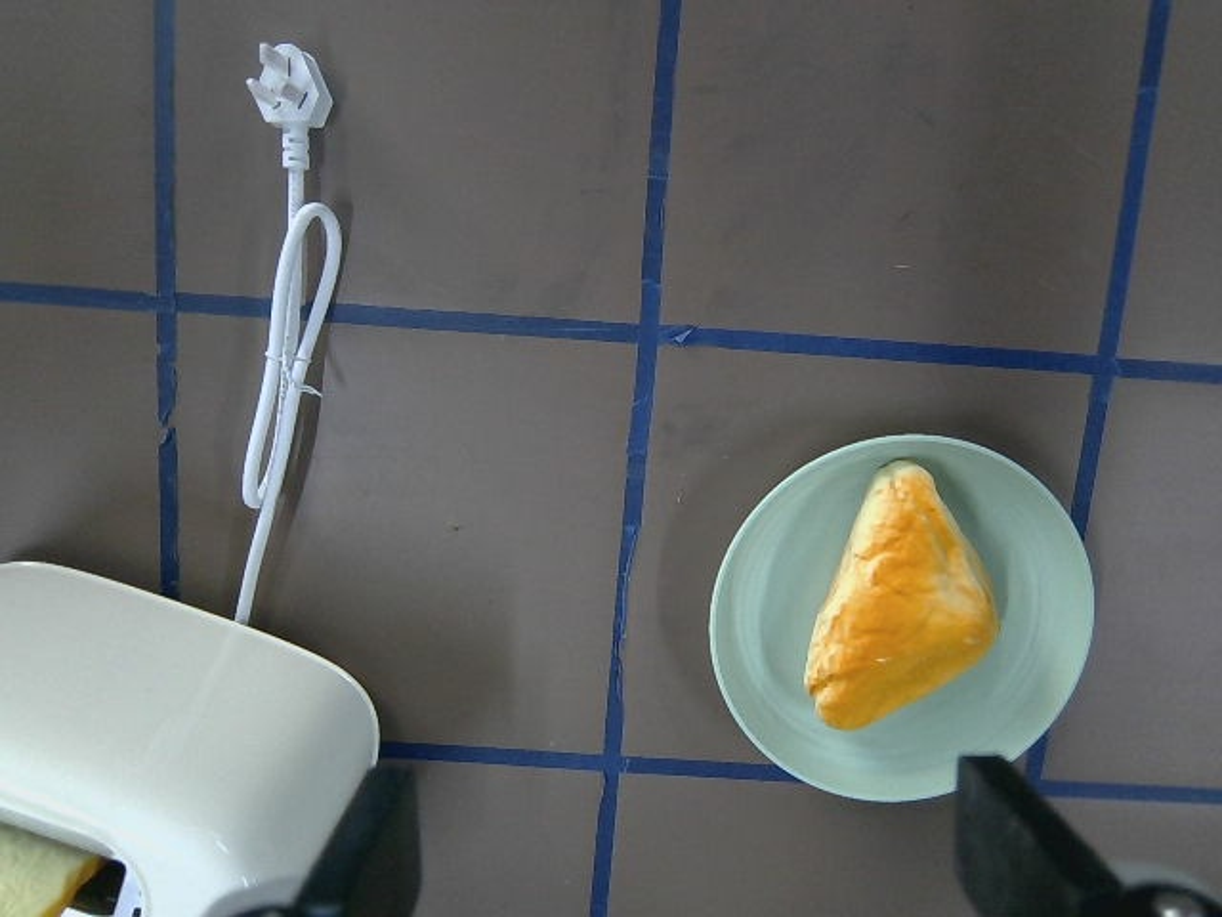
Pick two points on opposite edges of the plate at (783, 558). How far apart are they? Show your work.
Real size ~ 19.8 cm
Edges: (728, 705), (1072, 527)
Size in the image = sqrt((1072 - 728)**2 + (705 - 527)**2) = 387 px
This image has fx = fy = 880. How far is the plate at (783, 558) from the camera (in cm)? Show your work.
Depth = focal length * real size / size in the image = 880 * 19.8 / 387 = 45.0 cm
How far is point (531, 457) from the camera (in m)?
0.462
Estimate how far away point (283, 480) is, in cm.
46.3
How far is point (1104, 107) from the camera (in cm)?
43.0
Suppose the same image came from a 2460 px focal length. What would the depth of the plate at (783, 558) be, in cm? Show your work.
Depth = focal length * real size / size in the image = 2460 * 19.8 / 387 = 125.9 cm
